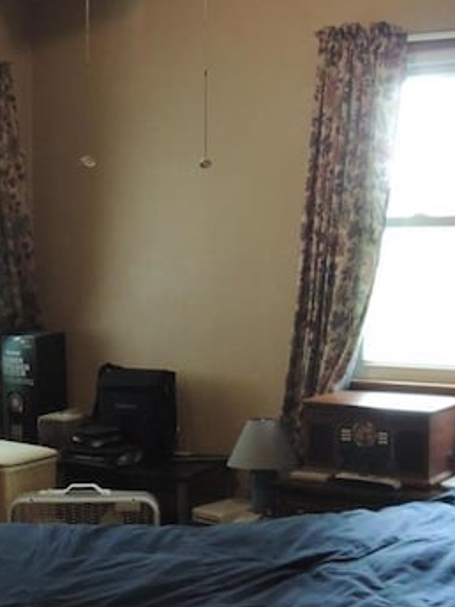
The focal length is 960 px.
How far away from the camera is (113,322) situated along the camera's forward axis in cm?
449

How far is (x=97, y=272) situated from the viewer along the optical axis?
178 inches

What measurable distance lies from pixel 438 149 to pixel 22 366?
2010 mm

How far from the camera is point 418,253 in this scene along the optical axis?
3892mm

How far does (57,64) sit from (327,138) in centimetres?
154

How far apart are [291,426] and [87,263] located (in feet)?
4.39

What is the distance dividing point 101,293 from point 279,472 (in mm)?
1373

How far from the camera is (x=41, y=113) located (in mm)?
4661

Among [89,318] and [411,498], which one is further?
[89,318]

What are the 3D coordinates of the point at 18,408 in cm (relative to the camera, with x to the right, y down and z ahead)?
(-94, 47, 429)

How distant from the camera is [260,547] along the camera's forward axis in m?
2.43

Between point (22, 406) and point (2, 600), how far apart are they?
7.49 ft

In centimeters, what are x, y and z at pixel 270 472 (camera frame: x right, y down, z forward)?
(16, 65, 366)

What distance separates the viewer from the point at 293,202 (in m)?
4.00

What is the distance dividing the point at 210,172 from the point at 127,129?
1.61 ft

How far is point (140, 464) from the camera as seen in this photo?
3940mm

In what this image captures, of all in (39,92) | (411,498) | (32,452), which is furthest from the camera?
(39,92)

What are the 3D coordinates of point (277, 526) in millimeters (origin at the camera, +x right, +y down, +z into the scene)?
(135, 606, 2589)

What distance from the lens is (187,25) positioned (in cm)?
423

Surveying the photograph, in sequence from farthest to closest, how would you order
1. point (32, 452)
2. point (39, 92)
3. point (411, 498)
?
point (39, 92), point (32, 452), point (411, 498)

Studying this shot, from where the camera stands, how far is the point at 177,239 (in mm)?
4293

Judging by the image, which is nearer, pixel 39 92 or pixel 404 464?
pixel 404 464

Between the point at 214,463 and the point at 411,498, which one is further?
the point at 214,463
